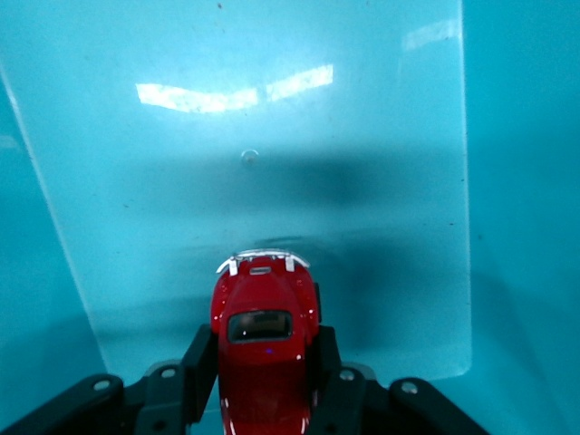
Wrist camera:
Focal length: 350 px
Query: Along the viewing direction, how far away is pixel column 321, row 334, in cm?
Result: 14.5 centimetres.
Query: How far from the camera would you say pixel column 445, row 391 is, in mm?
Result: 213 millimetres.
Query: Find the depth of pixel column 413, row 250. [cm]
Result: 19.8 centimetres.
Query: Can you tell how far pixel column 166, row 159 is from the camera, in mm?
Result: 183 millimetres.
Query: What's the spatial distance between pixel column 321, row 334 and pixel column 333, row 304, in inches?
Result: 2.4 inches.
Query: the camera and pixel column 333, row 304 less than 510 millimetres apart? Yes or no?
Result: Yes.
